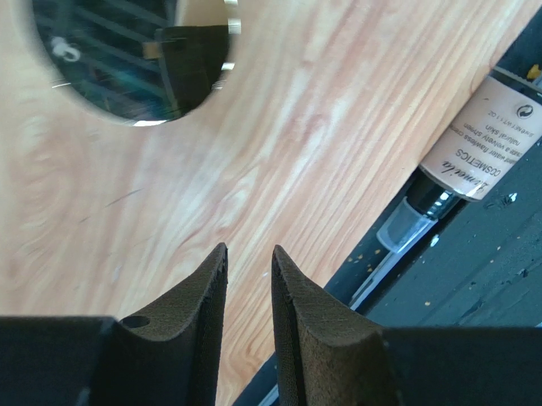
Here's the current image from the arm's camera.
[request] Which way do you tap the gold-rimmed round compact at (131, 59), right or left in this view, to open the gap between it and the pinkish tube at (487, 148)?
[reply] left
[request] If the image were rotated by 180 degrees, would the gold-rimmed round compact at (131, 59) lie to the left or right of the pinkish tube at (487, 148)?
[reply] right
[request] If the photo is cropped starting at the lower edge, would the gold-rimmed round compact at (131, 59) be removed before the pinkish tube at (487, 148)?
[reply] no
